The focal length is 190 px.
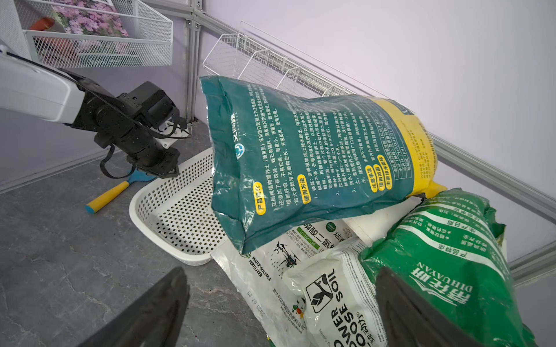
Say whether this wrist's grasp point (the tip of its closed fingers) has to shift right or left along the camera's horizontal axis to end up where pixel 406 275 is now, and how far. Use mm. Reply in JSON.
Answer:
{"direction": "right", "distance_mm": 127}

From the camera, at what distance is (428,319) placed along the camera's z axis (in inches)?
2.50

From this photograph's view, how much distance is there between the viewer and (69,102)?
24.7 cm

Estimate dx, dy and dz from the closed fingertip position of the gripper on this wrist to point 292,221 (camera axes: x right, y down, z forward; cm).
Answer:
(1.3, 0.1, 10.9)

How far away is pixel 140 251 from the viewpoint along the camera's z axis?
1.475ft

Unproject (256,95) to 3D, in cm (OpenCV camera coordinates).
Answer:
(-3.0, -8.9, 25.2)

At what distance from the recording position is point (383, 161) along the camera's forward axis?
0.815ft

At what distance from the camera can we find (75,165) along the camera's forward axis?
0.553 m

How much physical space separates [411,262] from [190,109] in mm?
901

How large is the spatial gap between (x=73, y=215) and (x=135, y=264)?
194 mm

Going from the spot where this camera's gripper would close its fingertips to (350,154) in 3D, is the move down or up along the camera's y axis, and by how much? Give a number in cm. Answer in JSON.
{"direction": "up", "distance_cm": 6.7}

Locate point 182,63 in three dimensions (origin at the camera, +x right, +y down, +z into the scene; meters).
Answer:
(-0.371, -0.374, 0.741)

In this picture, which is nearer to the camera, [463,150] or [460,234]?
[460,234]

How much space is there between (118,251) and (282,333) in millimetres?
403

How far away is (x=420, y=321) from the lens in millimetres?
66

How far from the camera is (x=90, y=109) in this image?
0.272m

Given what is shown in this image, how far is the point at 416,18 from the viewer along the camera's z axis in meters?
0.434

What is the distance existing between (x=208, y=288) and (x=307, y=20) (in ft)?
2.250

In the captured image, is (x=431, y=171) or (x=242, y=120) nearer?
(x=242, y=120)

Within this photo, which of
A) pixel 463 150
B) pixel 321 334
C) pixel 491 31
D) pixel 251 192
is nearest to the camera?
pixel 251 192

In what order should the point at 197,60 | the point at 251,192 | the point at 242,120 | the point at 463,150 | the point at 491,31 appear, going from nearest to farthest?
1. the point at 251,192
2. the point at 242,120
3. the point at 491,31
4. the point at 463,150
5. the point at 197,60

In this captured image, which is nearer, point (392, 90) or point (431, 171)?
point (431, 171)

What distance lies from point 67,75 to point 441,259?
48.8 cm

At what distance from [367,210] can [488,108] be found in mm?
456

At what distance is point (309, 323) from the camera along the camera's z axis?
268mm

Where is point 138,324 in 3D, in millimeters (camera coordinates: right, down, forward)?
(-49, 51, 68)

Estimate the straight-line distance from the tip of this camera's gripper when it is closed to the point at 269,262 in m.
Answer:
0.257
